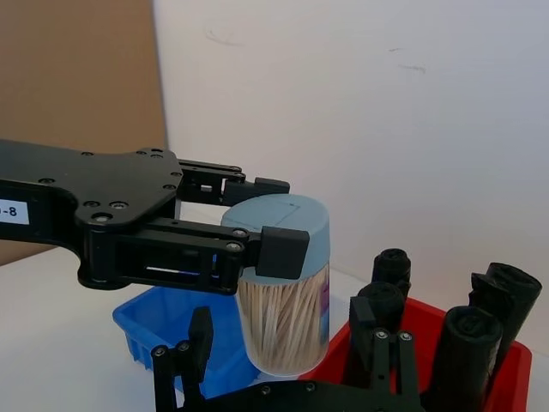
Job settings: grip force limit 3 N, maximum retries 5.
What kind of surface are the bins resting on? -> A plain white surface
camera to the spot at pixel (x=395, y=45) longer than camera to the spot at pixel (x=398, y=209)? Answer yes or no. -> no
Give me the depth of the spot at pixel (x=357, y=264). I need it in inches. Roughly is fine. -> It's 23 in away.
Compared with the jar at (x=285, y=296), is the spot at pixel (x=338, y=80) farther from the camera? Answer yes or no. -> yes
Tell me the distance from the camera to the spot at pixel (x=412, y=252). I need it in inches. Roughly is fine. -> The depth is 20 in.
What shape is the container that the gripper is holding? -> It is a cylinder with a round lid.
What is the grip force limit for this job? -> 3 N
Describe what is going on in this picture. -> A black robot gripper reaching in from the left is holding a clear container of toothpicks by its light blue lid. Behind it are a blue bin and a red bin, with dark cylindrical objects at the red one. Parts of another black gripper show along the bottom edge, and the background is a white wall with a brown panel on the left.
